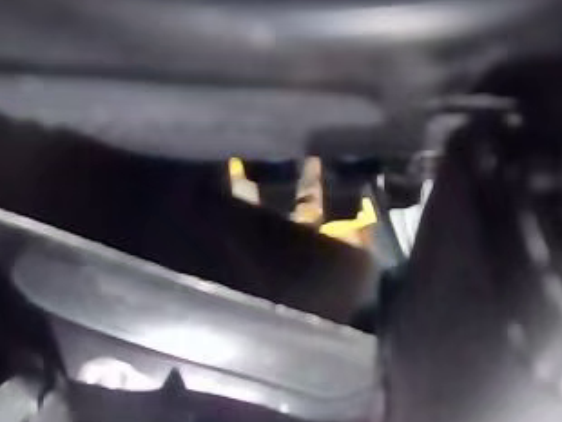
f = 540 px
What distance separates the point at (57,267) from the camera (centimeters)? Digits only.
11.8
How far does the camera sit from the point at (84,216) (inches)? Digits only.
4.3
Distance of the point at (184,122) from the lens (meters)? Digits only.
0.057
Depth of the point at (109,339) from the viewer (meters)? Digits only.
0.140
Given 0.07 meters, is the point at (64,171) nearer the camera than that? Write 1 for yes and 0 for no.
0
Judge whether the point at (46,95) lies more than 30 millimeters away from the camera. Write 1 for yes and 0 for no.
1
